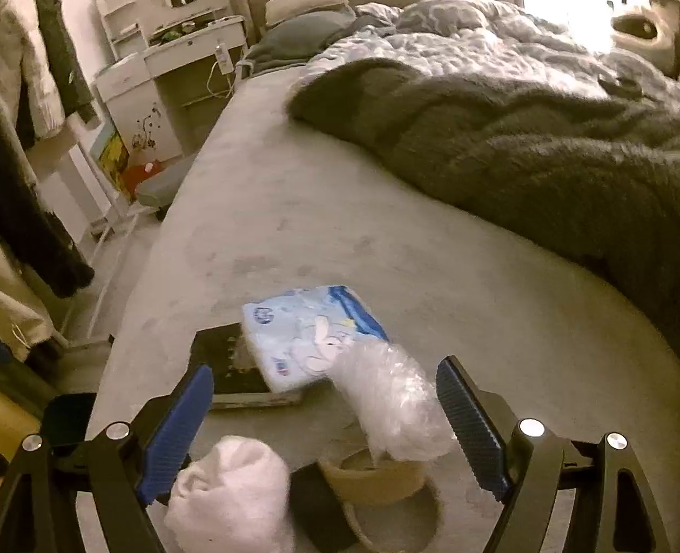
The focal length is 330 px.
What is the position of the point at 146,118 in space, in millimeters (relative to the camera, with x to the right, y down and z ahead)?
(-954, -785, 1315)

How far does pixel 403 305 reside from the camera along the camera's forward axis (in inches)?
8.59

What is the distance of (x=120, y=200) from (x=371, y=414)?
161.8 cm

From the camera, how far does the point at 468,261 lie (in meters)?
0.231

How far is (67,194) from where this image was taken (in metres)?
1.035

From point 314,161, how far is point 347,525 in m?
0.365

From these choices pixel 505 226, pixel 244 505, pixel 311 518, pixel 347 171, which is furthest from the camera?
pixel 347 171

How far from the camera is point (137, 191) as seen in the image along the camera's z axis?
3.943ft

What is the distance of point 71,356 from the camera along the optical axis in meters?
0.786

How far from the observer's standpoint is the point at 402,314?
0.214m

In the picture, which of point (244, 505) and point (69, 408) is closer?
point (244, 505)

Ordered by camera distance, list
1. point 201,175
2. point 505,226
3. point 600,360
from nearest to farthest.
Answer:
point 600,360 → point 505,226 → point 201,175

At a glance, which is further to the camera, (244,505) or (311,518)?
(311,518)

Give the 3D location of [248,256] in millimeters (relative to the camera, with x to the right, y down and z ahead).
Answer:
(-79, -17, 283)

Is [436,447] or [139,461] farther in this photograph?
[436,447]

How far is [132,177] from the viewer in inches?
53.73

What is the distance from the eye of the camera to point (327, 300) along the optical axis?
20.3cm

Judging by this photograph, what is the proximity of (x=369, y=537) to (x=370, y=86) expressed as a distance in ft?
1.306

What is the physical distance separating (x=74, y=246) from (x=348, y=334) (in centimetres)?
93.4

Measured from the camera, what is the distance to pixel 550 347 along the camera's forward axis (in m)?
0.172

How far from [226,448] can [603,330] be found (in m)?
0.230

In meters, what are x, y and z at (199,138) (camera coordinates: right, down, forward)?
(-0.768, -0.762, 1.605)
